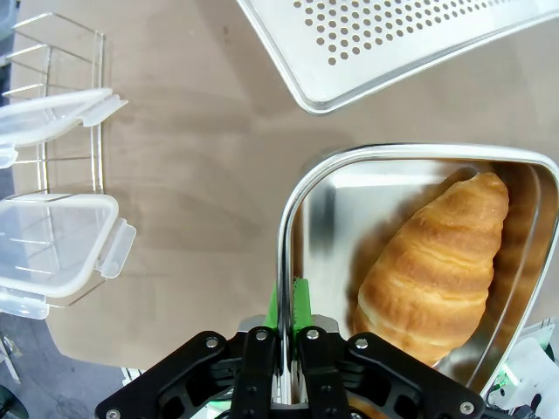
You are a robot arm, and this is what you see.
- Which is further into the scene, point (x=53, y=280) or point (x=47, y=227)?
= point (x=47, y=227)
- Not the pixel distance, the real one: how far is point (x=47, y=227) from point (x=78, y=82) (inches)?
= 7.0
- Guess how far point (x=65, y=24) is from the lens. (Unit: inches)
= 11.5
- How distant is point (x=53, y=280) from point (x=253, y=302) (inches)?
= 9.0
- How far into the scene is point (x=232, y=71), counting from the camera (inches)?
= 12.4
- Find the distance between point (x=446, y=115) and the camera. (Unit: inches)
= 12.9
